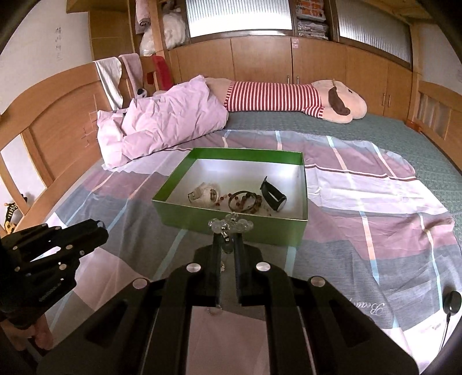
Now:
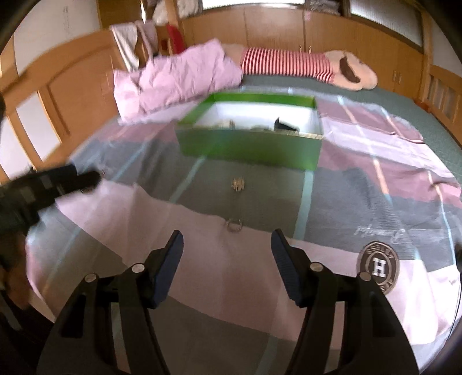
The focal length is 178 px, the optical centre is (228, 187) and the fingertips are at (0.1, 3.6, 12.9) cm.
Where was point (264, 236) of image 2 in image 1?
[244, 320]
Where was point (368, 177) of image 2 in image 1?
[353, 250]
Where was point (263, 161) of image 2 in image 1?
[245, 237]
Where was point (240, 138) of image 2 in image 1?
[221, 219]
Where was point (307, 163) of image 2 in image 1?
[291, 241]
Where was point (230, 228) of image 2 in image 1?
[210, 312]
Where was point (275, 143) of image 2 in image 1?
[257, 224]
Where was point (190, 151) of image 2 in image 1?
[171, 222]
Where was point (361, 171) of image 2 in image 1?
[347, 244]
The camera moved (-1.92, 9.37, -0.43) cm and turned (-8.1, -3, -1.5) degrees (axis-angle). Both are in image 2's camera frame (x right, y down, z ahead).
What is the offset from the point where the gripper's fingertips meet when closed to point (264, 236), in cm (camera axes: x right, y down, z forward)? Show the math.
Match in image 1: (244, 320)
Lens distortion: too large to triangulate
Estimated depth ~ 22.5 cm
Right of the camera ~ 4.7 cm
Down from the camera ~ 6.4 cm
From the fingertips = (right, down, depth) - fingertips = (4.7, 6.4, 22.5) - (0.1, 3.6, 12.9) = (4.6, 2.8, 9.6) cm
Would the fingertips close on that exact spot? no
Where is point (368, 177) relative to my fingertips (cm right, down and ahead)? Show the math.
Match in image 1: (353, 250)
Lens distortion: too large to triangulate
Estimated depth ~ 23.2 cm
Right of the camera ~ 23.5 cm
Down from the camera ~ -1.8 cm
From the fingertips = (right, down, depth) - fingertips = (23.5, -1.8, 23.2) - (0.1, 3.6, 12.9) = (23.4, -5.4, 10.3) cm
Would the fingertips close on that exact spot? no
